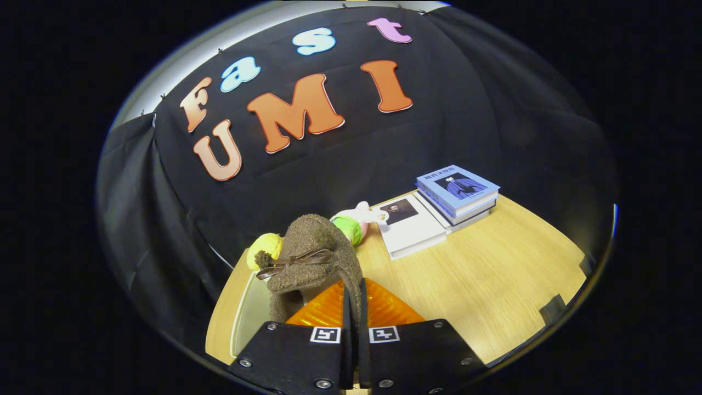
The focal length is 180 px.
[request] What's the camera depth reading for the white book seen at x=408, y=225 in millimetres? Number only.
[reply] 495
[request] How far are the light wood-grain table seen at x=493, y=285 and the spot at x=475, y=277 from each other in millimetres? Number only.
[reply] 51
